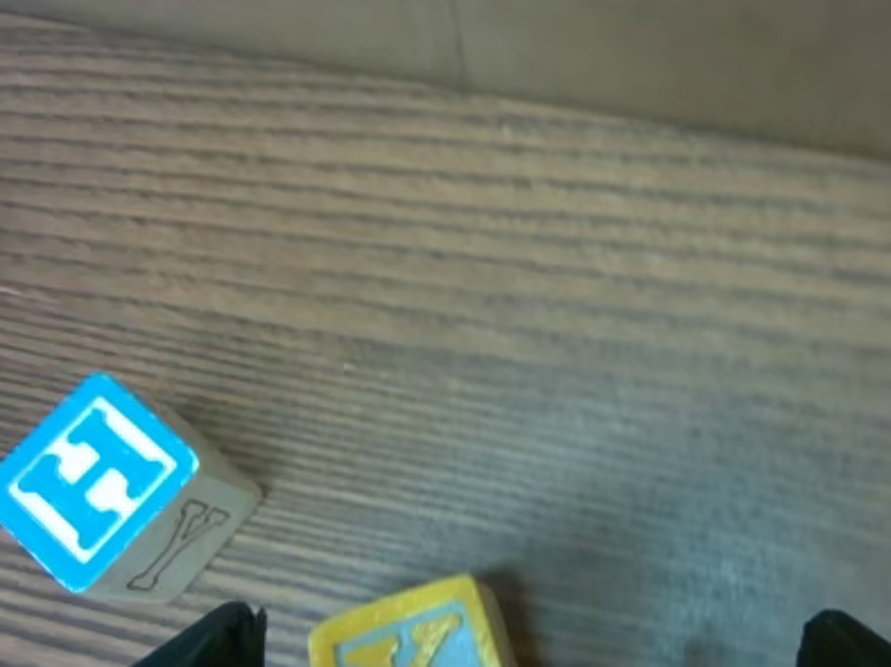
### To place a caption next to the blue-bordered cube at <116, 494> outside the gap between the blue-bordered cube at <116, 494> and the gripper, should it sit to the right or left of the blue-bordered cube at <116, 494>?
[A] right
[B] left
[B] left

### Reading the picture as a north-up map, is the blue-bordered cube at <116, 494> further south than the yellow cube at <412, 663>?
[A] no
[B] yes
[A] no

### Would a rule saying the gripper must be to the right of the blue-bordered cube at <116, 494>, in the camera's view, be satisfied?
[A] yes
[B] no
[A] yes

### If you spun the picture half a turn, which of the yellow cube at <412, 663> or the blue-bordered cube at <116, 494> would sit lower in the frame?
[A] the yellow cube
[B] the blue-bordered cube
[B] the blue-bordered cube

